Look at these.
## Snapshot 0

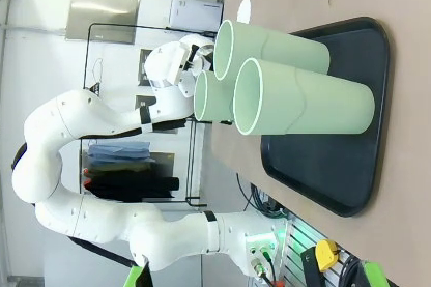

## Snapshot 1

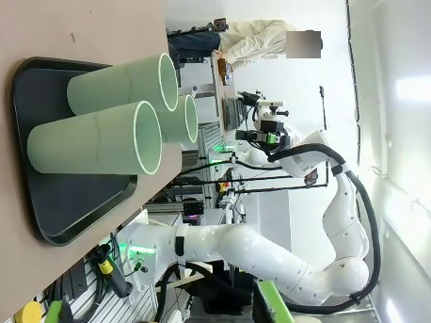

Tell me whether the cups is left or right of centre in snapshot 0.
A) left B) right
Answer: B
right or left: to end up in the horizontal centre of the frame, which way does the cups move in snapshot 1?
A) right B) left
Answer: A
